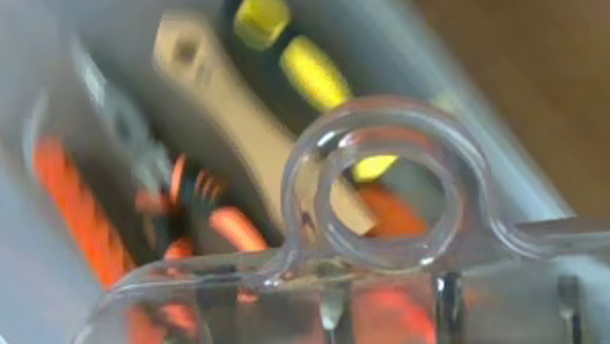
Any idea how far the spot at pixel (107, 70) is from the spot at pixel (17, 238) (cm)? I get 9.0 cm.
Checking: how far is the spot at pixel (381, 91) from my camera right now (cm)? It's about 31.9 cm away.
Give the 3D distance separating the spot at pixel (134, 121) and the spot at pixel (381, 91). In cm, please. My estimate is 11.8 cm.
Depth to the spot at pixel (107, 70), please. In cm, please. About 33.7 cm.
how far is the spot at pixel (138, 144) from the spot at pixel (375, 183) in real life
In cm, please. Estimated: 11.4 cm.
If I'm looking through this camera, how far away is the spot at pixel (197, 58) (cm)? About 32.2 cm.
